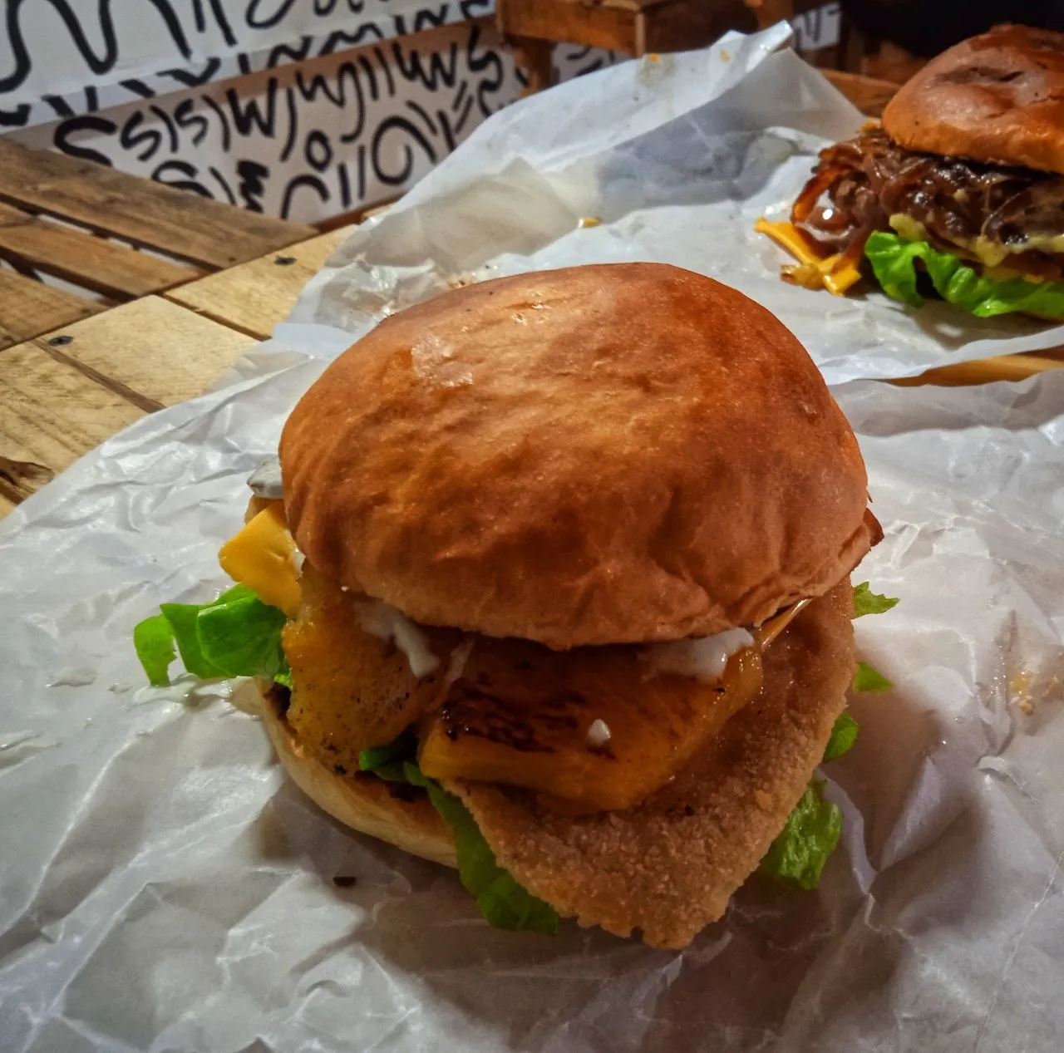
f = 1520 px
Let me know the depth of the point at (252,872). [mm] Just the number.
302
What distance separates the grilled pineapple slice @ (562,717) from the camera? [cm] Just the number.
27.2
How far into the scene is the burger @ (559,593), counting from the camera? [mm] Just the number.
263
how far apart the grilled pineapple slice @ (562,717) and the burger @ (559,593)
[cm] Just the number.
2.4
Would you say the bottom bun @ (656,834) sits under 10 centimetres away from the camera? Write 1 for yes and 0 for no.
0
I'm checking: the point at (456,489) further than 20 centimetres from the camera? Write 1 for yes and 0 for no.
1
